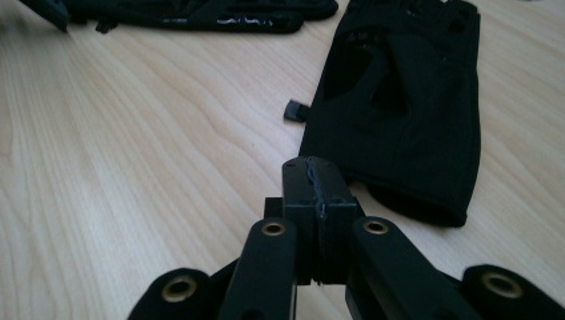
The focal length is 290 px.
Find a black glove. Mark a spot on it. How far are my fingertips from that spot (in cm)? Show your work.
Where the fingertips would meet: at (304, 176), depth ~ 11.2 cm
Black glove: at (393, 130), depth ~ 15.7 cm
Forward = object depth - fingertip depth = 15.7 - 11.2 = 4.5 cm
Right of the fingertips ~ 5.2 cm
Down from the fingertips ~ -2.3 cm
Distance = sqrt(forward**2 + right**2 + down**2) = sqrt(4.5**2 + 5.2**2 + (-2.3)**2) = 7.3 cm
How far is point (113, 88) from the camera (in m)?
0.195
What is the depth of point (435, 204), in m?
0.138
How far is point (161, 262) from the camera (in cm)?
13.8
